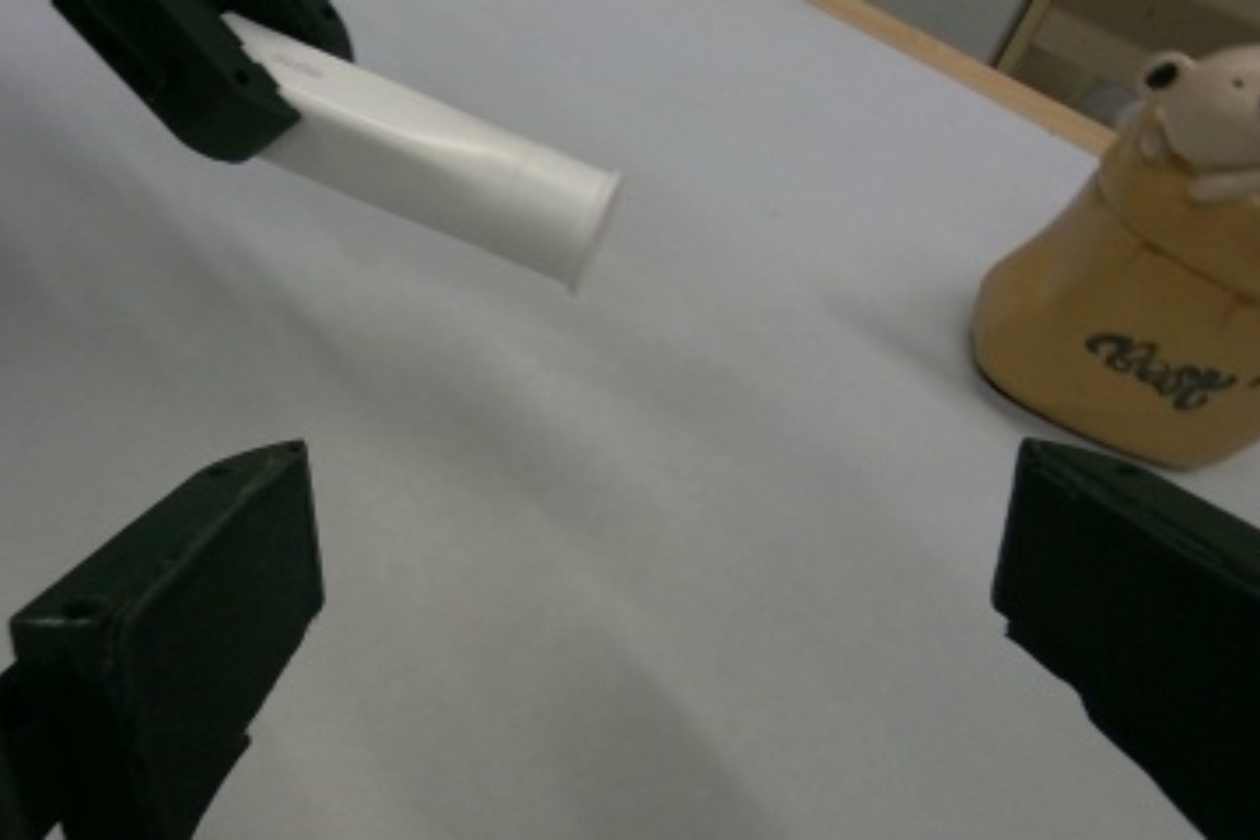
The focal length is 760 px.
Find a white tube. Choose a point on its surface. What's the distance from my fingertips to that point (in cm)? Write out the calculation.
Where the fingertips would meet: at (650, 463), depth ≈ 11.2 cm
White tube: at (383, 145), depth ≈ 14.4 cm
Forward = object depth - fingertip depth = 14.4 - 11.2 = 3.2 cm
Right of the fingertips ≈ -4.8 cm
Down from the fingertips ≈ -5.9 cm
Straight-line distance = sqrt(forward^2 + right^2 + down^2) = sqrt(3.2^2 + (-4.8)^2 + (-5.9)^2) = 8.3 cm
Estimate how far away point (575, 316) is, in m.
0.224
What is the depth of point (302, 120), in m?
0.145
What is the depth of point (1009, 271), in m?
0.226
